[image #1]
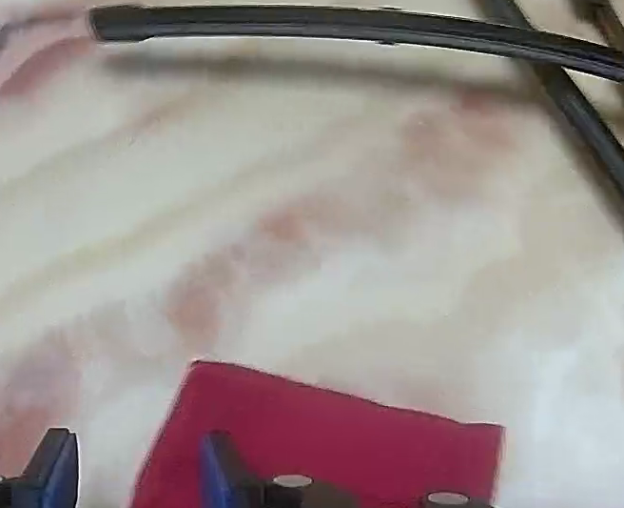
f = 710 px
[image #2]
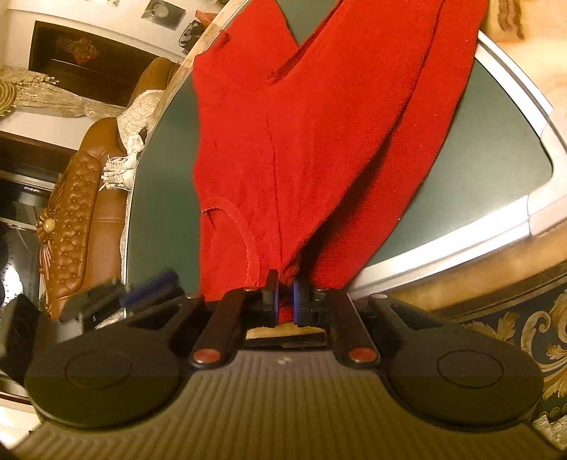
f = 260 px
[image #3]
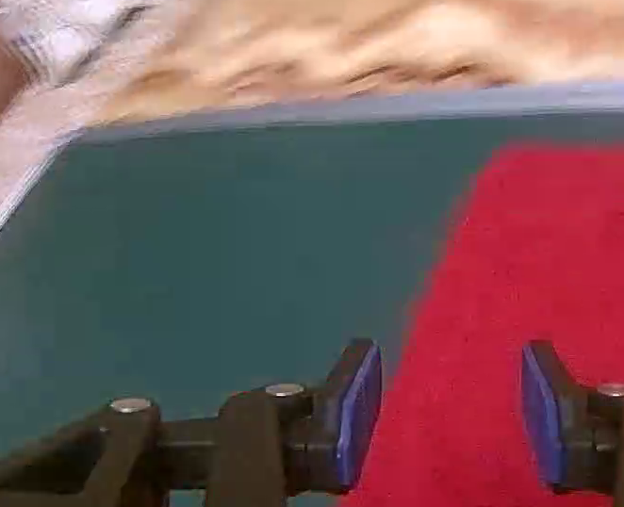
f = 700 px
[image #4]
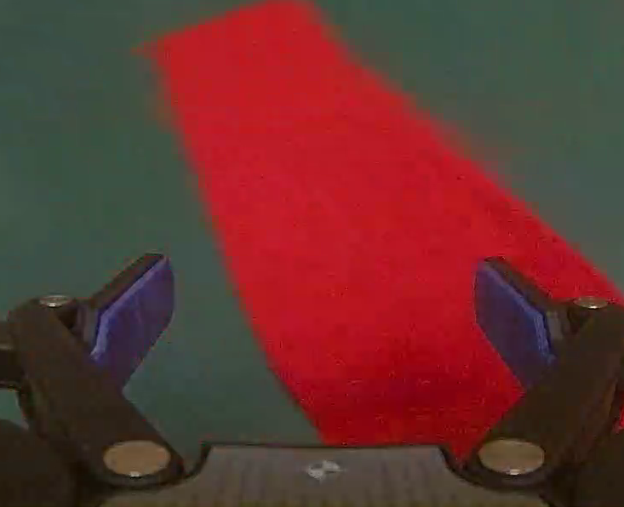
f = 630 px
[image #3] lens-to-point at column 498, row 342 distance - 255 mm
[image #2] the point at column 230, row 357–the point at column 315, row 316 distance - 43 mm
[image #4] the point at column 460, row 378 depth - 232 mm
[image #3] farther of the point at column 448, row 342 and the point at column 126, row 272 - the point at column 126, row 272
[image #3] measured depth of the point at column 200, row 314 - 368 mm
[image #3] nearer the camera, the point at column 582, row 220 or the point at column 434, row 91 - the point at column 582, row 220
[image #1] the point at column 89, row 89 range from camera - 250 mm
